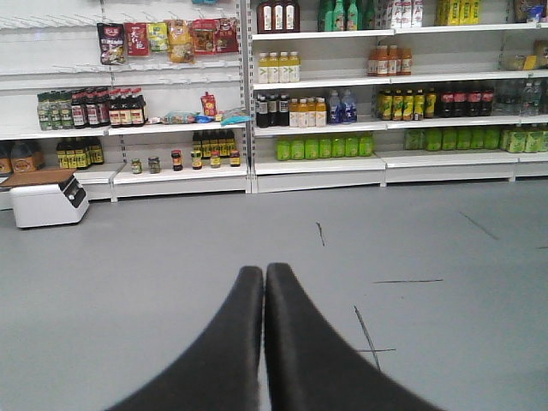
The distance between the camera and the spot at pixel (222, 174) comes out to 2.80 m.
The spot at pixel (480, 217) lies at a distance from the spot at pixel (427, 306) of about 1.00 m.
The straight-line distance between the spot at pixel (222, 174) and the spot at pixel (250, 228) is 0.59 m.
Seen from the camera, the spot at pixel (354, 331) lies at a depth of 1.51 m.
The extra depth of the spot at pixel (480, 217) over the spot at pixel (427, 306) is 0.76 m.
